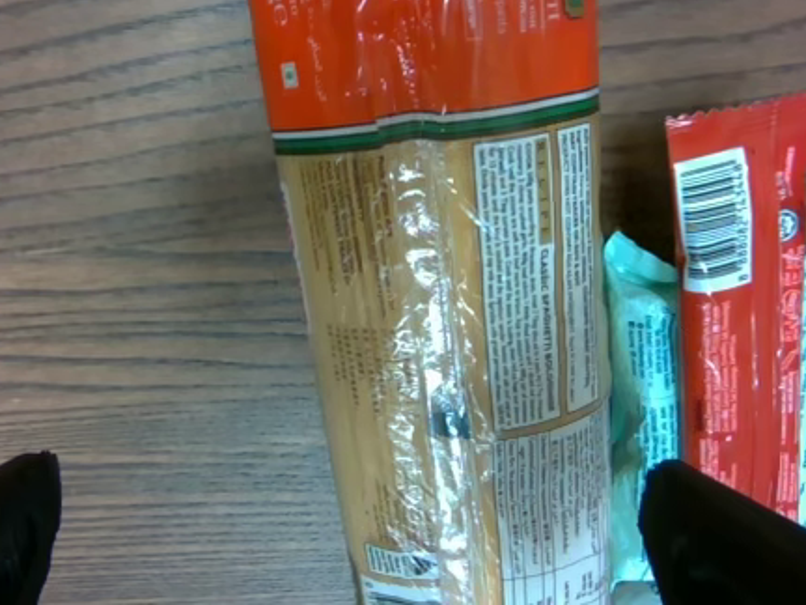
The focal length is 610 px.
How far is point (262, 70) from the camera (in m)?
0.142
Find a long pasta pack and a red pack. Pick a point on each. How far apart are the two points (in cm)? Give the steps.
Long pasta pack: at (424, 28), depth ≈ 12.6 cm
Red pack: at (739, 148), depth ≈ 13.1 cm
Difference across the image ≈ 7.3 cm
Depth difference = 13.1 - 12.6 = 0.5 cm
Distance = √(difference across the image² + depth difference²) = √(7.3² + 0.5²) = 7.3 cm
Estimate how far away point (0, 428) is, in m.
0.194
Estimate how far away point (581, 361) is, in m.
0.156
